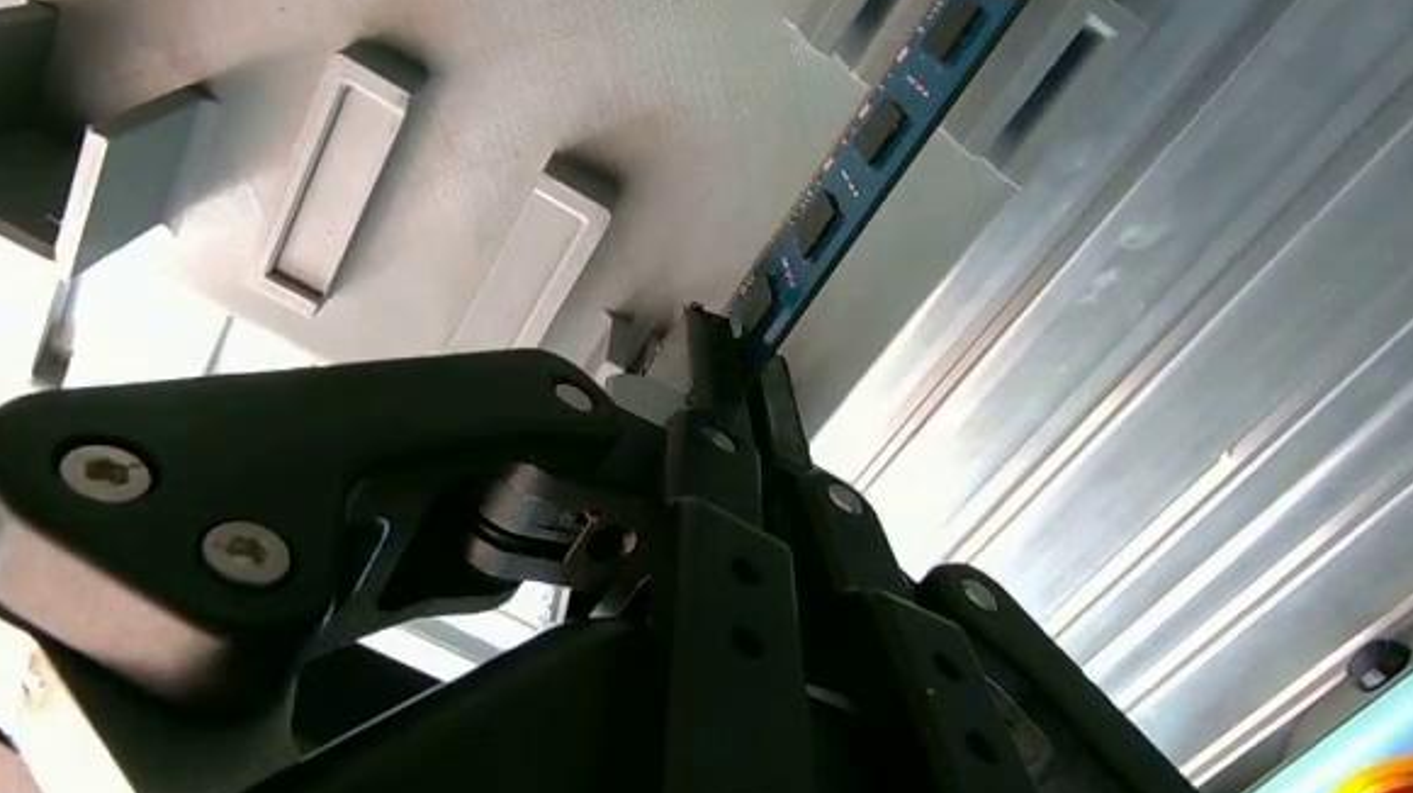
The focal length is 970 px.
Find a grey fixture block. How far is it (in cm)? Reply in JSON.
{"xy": [366, 91], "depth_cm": 19.4}
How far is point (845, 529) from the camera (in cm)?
12.3
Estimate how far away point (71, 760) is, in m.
0.072
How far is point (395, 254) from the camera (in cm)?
22.3
